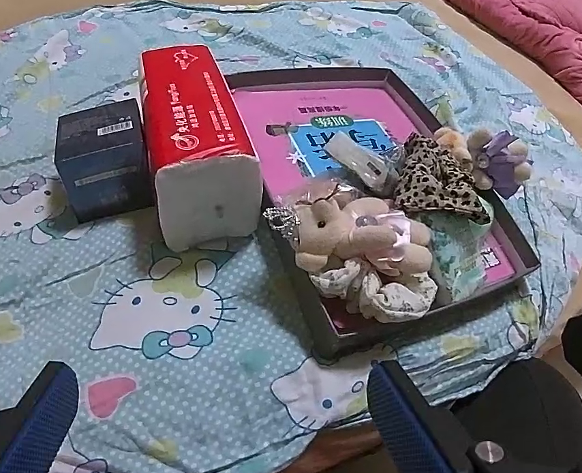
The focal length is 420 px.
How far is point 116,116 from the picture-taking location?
0.33 meters

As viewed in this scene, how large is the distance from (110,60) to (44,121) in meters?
0.14

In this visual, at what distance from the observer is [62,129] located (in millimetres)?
311

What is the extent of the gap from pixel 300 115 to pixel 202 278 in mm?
220

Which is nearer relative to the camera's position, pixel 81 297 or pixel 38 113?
pixel 81 297

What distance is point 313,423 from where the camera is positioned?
10.05 inches

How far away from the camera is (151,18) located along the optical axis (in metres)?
0.56

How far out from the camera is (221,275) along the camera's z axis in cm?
32.2

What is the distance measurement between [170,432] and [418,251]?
206 millimetres

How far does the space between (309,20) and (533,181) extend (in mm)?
417

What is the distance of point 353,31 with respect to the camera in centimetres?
61.5

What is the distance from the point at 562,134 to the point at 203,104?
549mm

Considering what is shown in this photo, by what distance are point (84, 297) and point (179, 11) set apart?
0.49m

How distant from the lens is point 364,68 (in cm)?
48.3

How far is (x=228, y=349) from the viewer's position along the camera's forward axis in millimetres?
279

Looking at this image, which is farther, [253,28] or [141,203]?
[253,28]

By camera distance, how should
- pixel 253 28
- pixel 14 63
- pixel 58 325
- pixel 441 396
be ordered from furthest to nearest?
pixel 253 28
pixel 14 63
pixel 441 396
pixel 58 325

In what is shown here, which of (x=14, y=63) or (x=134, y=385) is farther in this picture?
(x=14, y=63)

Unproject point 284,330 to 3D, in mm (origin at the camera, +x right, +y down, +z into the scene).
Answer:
(-4, 68, 301)

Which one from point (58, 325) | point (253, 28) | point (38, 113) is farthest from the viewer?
point (253, 28)

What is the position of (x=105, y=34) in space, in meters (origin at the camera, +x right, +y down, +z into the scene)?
(-0.260, -0.302, 0.518)

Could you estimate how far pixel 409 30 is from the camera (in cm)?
66.0

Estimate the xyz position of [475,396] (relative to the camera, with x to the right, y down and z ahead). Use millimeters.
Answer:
(165, 135, 322)
